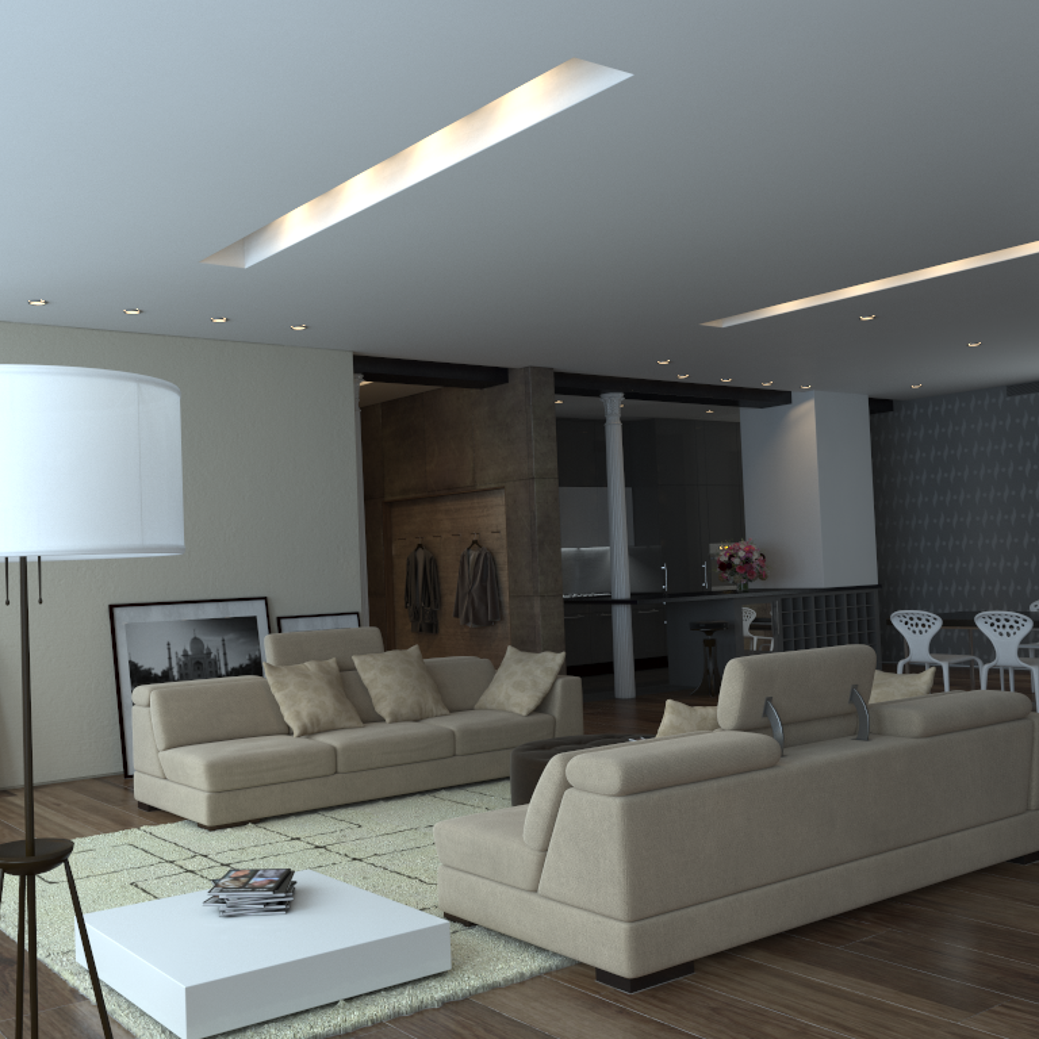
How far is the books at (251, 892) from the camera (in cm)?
409.4
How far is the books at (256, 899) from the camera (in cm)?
409.3
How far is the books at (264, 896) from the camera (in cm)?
409.3
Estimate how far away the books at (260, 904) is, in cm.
409.2
